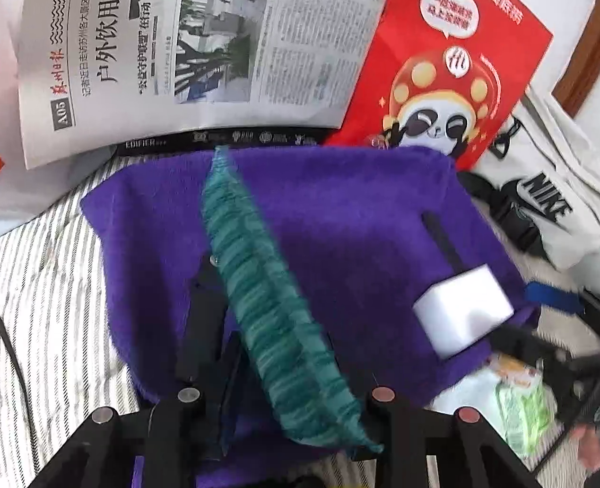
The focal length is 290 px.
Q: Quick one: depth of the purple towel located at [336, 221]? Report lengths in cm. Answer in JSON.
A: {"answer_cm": 24.5}
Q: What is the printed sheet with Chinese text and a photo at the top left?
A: A newspaper page
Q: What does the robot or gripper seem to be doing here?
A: Handling a green ridged cloth-like item
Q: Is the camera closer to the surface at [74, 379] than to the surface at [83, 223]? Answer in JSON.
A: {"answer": true}
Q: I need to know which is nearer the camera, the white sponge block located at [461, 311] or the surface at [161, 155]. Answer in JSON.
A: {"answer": "white sponge block located at [461, 311]"}
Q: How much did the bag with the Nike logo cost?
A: The photo doesn't show its price, so I can't tell.
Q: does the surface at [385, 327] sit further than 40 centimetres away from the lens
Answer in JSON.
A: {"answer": false}
